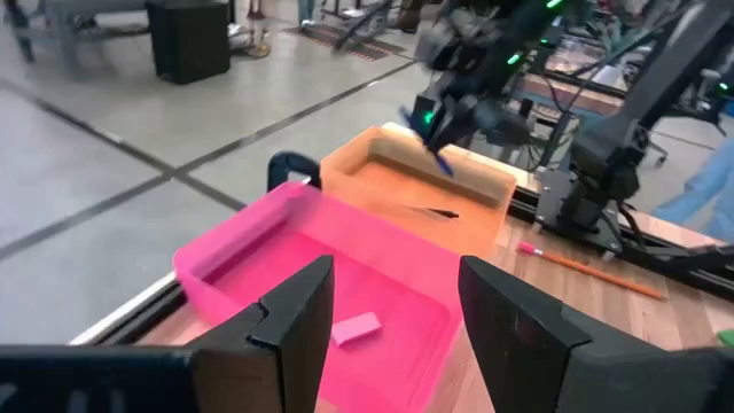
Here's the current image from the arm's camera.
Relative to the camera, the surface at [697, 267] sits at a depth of 51 centimeters.
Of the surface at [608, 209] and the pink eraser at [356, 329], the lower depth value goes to the pink eraser at [356, 329].
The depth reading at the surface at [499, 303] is 8 centimeters.
